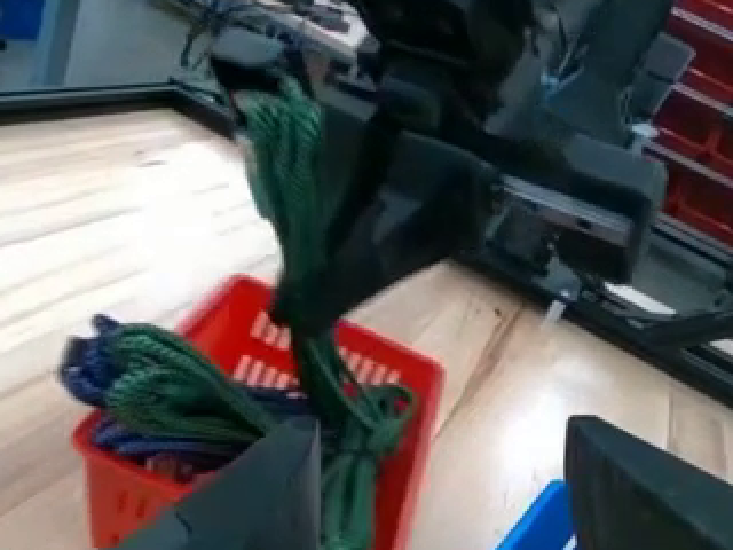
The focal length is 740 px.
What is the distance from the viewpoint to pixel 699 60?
366.0cm

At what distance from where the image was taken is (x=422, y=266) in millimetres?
279

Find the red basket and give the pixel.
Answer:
[243,445]

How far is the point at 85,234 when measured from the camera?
461 millimetres

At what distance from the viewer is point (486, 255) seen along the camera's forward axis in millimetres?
651

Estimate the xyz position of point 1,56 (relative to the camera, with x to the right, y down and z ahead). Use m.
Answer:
(-1.471, -0.878, 3.067)

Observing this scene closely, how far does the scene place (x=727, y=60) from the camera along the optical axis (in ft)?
11.82

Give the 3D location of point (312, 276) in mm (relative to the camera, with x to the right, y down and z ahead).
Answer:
(-18, 1, 253)

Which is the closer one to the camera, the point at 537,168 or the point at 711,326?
the point at 537,168

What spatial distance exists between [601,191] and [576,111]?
0.36 meters

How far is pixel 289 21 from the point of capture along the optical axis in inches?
76.43

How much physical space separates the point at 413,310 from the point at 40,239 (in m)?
0.25

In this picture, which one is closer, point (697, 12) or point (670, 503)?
point (670, 503)

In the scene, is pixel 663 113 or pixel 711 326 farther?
pixel 663 113

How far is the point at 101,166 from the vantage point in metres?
0.56

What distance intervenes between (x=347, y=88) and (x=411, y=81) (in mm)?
25

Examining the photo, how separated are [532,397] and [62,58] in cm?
276.4

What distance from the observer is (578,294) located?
2.096 ft

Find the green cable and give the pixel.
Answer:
(308, 228)
